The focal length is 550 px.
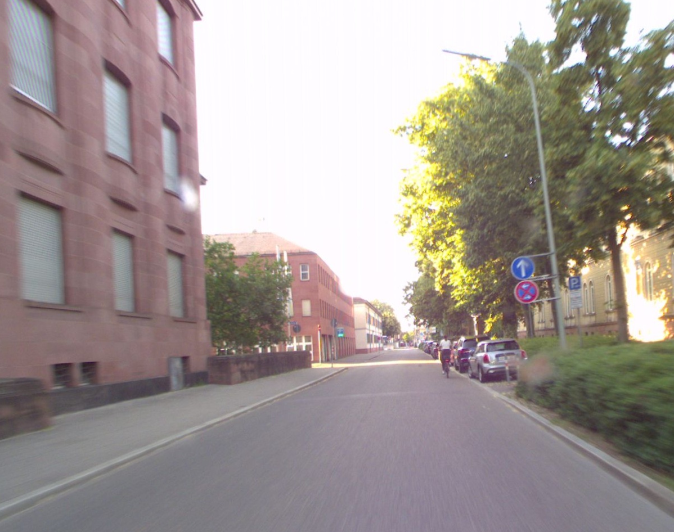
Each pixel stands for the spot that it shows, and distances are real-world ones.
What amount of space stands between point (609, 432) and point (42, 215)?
12762mm

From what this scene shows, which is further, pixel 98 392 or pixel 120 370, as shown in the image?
pixel 120 370

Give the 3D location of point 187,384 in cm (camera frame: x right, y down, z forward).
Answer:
(-500, 409, 1903)

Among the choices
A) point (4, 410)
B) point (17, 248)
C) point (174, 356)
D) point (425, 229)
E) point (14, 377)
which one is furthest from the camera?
point (425, 229)

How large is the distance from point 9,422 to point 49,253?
16.4ft

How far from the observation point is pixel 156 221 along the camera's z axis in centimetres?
1840

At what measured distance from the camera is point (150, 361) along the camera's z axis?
16906mm

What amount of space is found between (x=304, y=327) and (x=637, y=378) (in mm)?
41112

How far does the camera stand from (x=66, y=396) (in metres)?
12.6

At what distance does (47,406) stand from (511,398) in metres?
9.76

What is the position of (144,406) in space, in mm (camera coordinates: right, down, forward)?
(-4861, 3637, 14340)

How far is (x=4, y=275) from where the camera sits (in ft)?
38.0

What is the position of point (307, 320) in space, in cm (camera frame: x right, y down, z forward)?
(-229, 474, 4694)

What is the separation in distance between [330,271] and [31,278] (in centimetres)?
4378

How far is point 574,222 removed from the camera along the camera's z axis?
1375cm

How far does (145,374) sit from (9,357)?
212 inches

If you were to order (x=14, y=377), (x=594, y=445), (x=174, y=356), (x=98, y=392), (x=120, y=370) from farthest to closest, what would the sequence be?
(x=174, y=356) > (x=120, y=370) > (x=98, y=392) > (x=14, y=377) > (x=594, y=445)

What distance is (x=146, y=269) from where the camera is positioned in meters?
17.7

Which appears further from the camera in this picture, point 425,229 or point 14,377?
point 425,229

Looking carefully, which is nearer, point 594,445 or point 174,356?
point 594,445

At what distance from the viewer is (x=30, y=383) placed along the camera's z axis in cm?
1042

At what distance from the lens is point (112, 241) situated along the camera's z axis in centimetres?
1645

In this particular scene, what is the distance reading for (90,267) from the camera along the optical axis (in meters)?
14.5
